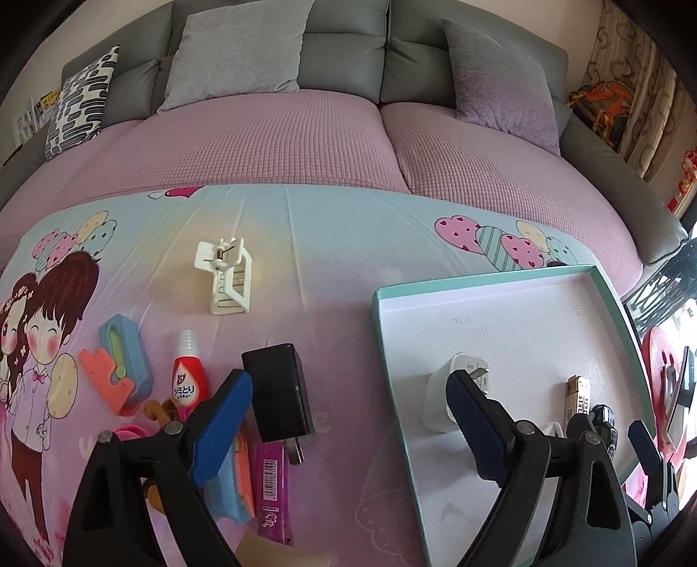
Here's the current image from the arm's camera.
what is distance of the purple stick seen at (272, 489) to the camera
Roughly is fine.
About 12 centimeters.
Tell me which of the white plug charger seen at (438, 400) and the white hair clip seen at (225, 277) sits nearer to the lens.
The white plug charger.
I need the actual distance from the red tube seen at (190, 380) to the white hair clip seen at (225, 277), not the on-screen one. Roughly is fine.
About 7 centimeters.
